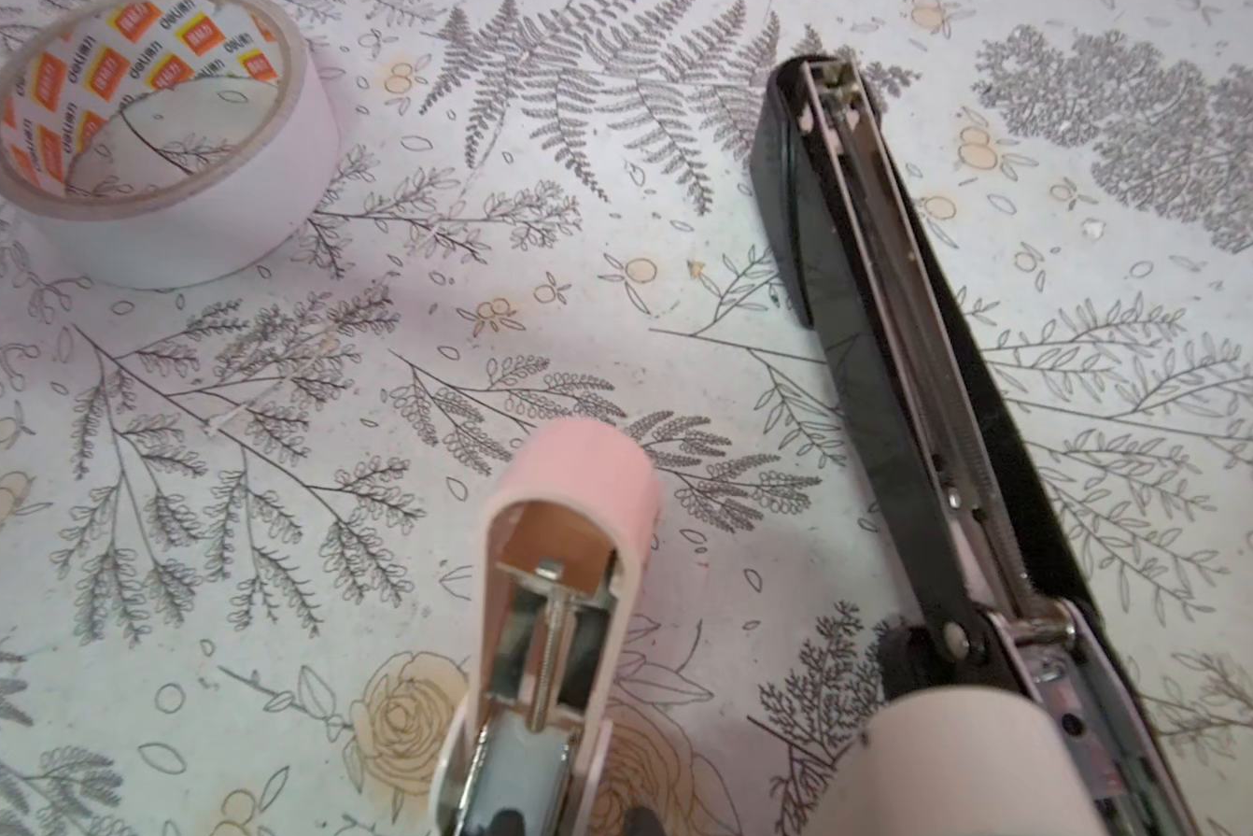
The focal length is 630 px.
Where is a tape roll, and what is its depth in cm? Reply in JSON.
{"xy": [157, 135], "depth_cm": 20.2}
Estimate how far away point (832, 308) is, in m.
0.150
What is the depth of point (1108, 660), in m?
0.106
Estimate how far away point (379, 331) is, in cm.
17.1
